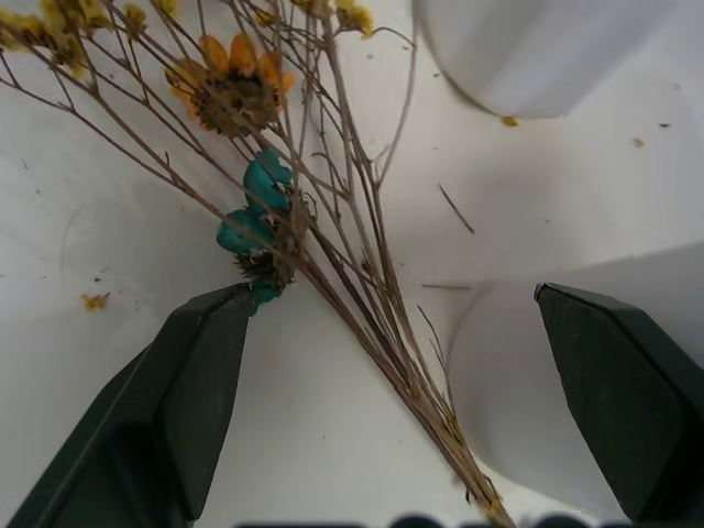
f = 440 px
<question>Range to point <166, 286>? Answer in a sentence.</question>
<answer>That's 5.2 inches.</answer>
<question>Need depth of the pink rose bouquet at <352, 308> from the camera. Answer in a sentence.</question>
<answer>I can't spot any pink rose bouquet.</answer>
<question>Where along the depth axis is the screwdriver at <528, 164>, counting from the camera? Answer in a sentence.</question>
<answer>I can't spot any screwdriver.</answer>
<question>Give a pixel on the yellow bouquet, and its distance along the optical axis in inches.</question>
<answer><363, 298>, 6.0 inches</answer>
